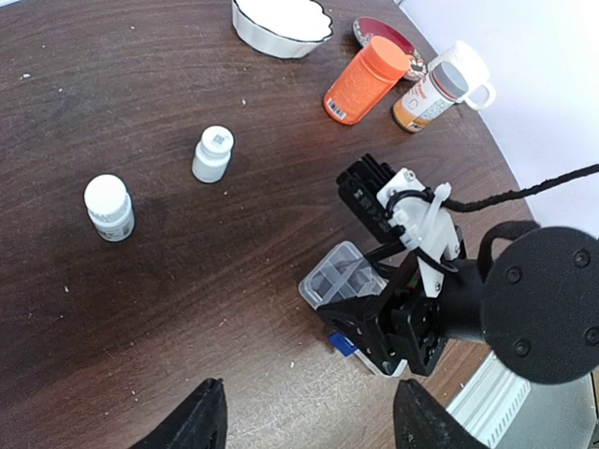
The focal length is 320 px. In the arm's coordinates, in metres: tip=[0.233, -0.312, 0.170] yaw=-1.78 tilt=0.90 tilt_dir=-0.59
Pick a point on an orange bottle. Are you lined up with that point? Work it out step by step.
Orange bottle: pixel (381, 63)
Going straight down, the gripper lands at: (223, 370)
Offset right in the picture ≈ 0.099 m
Offset up in the picture ≈ 0.279 m
Picture right, in the arm's axes = (cos(yaw), sin(yaw)) = (cos(-1.78), sin(-1.78)) = (-0.208, -0.978)
Picture up, in the arm's axes = (-sin(yaw), cos(yaw)) = (0.978, -0.208)
Move = offset right × picture right + offset up × picture up = 0.099 × (-0.208, -0.978) + 0.279 × (0.978, -0.208) = (0.252, -0.155) m
New position = tip + move = (0.233, -0.312) + (0.252, -0.155) = (0.485, -0.467) m
Length of the move = √(0.252² + (-0.155)²) = 0.296 m
Lined up (within 0.02 m)? 0.296 ≥ 0.02, so no
